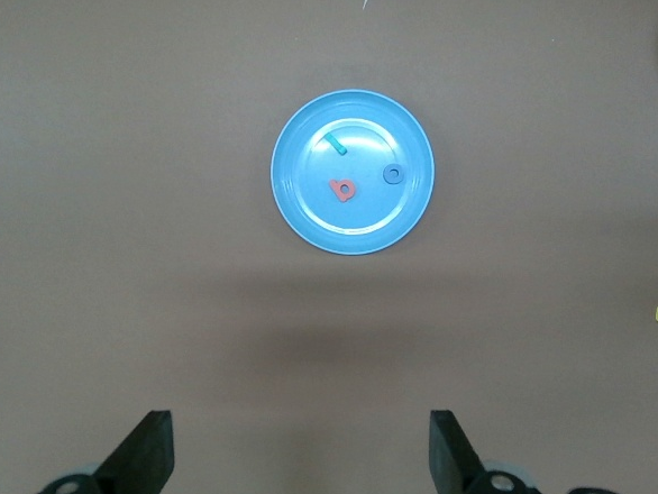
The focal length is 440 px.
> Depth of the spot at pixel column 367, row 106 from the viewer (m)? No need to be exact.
0.53 m.
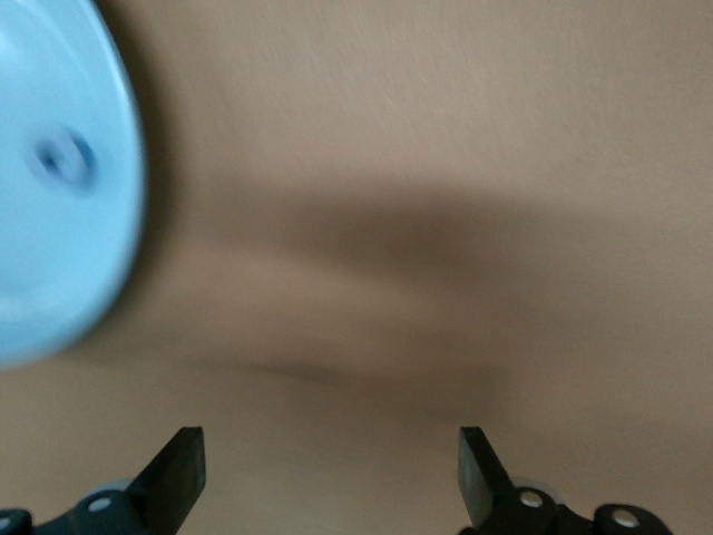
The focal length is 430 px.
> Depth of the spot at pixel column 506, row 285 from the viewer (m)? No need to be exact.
0.18 m.
